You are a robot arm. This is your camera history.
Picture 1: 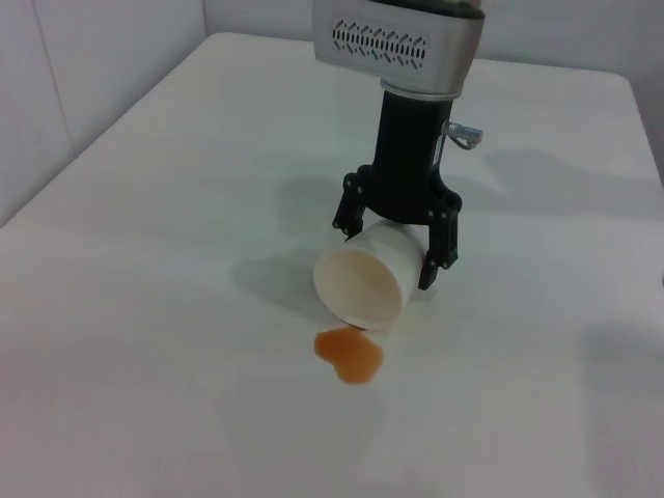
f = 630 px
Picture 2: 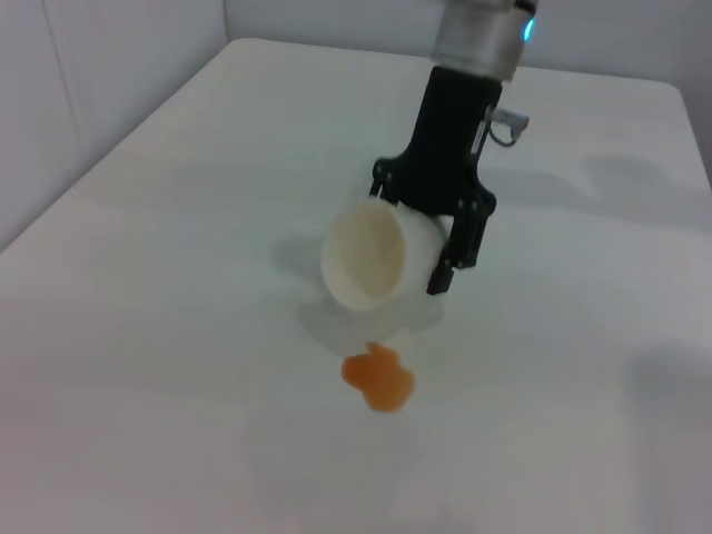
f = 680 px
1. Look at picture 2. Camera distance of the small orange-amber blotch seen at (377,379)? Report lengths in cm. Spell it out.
forty-seven centimetres
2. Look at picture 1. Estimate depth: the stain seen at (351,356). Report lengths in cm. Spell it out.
forty-six centimetres
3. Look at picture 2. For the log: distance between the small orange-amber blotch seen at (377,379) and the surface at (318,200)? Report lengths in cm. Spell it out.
twenty-three centimetres
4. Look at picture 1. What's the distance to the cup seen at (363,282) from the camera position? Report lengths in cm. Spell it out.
forty-six centimetres
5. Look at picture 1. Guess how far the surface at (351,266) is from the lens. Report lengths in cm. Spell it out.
forty-six centimetres
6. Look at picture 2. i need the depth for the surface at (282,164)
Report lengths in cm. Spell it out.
sixty-nine centimetres
